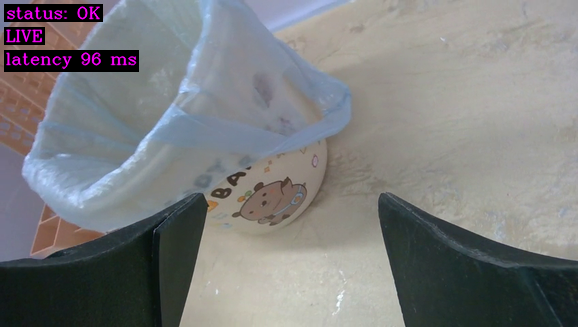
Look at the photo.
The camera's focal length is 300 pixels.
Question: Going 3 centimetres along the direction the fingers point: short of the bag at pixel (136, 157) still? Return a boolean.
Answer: True

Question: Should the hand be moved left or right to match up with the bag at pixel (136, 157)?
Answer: Left

